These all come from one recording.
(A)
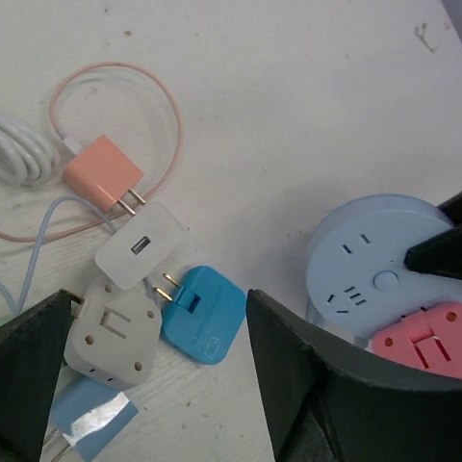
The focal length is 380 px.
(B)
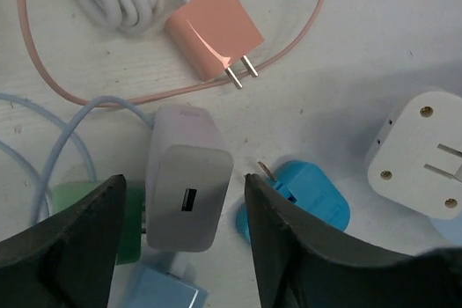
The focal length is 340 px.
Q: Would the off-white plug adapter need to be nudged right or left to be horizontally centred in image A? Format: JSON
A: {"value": "right"}
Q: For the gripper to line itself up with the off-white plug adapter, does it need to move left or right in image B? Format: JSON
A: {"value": "right"}
